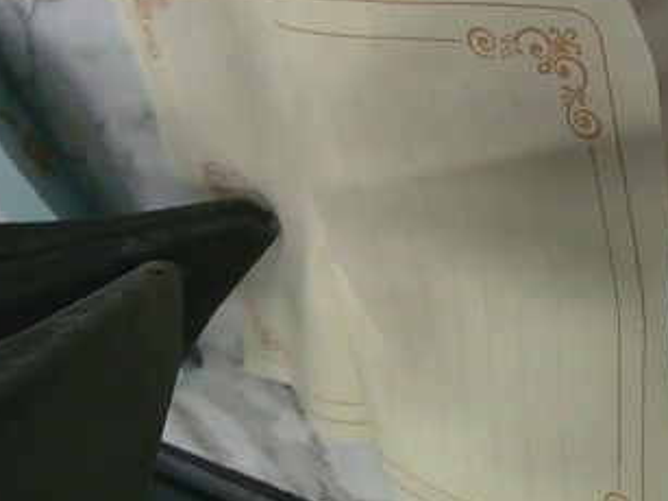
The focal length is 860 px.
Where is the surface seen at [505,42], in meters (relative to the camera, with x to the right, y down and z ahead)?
(0.029, -0.035, 0.141)

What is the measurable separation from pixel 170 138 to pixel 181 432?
18.3 centimetres

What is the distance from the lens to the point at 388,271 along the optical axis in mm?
204

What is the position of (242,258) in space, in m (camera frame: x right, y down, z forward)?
(-0.025, 0.002, 0.249)

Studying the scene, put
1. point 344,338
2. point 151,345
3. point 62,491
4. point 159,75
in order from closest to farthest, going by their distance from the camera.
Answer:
point 62,491 < point 151,345 < point 344,338 < point 159,75

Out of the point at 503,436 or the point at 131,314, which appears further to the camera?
the point at 503,436

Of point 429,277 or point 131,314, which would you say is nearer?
point 131,314

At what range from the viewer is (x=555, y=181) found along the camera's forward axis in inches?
5.98

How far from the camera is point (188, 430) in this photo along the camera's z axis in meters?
0.409

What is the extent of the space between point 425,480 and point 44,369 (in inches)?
5.75

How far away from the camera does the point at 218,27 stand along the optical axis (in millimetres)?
228

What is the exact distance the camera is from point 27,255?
236 mm

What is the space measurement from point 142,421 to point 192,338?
0.391 feet

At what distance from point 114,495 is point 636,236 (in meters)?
0.092

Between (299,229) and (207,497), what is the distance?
249 mm

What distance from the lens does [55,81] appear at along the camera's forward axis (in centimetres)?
32.9

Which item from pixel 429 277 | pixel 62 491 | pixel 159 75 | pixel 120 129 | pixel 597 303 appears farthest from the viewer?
pixel 120 129

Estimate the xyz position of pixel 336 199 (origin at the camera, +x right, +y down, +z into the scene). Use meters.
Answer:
(0.001, -0.012, 0.201)

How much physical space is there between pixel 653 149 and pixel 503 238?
43 mm

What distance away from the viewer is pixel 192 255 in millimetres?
244

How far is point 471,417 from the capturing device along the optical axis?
0.208 m

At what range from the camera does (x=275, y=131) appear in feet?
0.752

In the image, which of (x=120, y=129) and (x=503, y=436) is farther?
(x=120, y=129)
